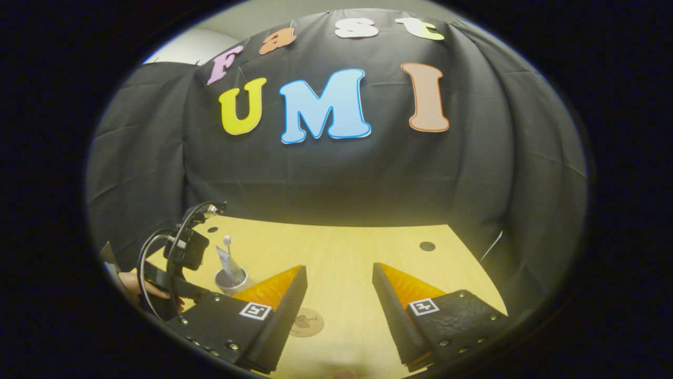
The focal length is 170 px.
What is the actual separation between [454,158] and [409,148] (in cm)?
17.2

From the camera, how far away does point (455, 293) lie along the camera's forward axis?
6.6cm

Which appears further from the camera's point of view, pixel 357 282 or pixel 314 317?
pixel 357 282

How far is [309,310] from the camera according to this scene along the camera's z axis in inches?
9.95

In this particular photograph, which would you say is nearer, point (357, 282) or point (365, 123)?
point (357, 282)

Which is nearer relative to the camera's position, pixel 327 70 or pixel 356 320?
pixel 356 320

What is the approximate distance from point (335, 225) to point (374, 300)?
0.414 m

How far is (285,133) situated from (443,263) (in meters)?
0.740

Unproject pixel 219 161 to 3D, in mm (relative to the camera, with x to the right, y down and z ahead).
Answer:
(-615, -194, 712)

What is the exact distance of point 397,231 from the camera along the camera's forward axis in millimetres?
562

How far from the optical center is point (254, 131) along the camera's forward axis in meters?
0.640

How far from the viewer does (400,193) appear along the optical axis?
1.844ft

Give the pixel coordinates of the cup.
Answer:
(226, 283)

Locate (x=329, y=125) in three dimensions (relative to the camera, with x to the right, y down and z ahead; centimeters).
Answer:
(-2.7, -27.4, 54.5)

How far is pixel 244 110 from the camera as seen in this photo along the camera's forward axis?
2.049 ft

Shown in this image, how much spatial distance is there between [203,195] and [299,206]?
2.172 feet

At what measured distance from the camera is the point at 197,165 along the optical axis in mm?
742

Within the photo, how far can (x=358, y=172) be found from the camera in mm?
572
